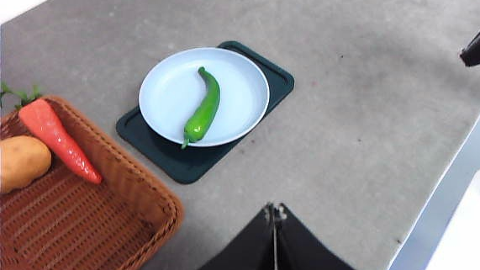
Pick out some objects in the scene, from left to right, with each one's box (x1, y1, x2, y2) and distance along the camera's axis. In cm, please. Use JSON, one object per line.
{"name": "yellow potato", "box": [0, 135, 51, 193], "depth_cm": 48.3}
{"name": "red chili pepper", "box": [18, 98, 102, 184], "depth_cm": 50.7}
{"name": "dark green tray", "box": [116, 41, 294, 183], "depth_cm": 55.3}
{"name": "white plate", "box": [139, 48, 269, 147], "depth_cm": 63.6}
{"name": "green chili pepper", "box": [182, 67, 220, 149], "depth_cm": 56.2}

